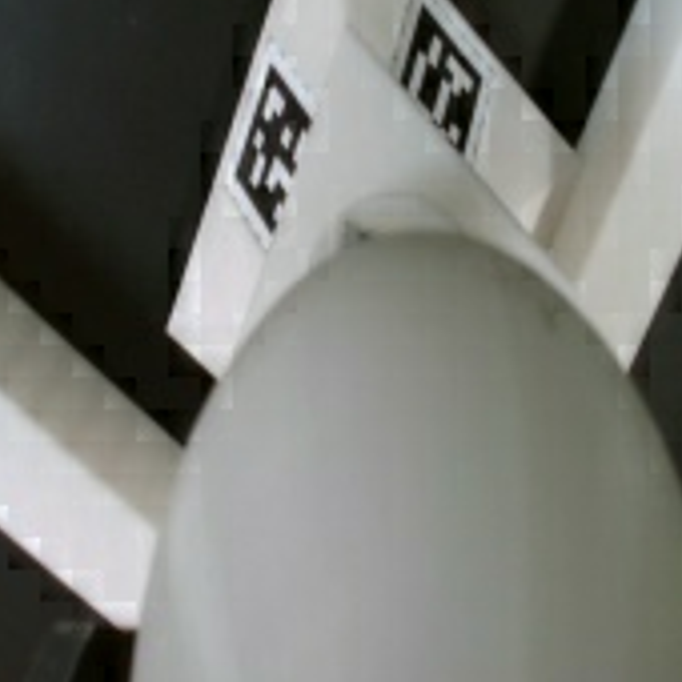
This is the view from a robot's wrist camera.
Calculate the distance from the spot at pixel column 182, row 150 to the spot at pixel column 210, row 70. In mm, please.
15
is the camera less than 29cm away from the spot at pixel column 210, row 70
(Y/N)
Y
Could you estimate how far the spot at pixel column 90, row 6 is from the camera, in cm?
17.3
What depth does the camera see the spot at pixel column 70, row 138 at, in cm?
17.9
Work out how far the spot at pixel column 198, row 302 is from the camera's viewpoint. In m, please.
0.180
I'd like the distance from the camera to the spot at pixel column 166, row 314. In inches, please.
7.4
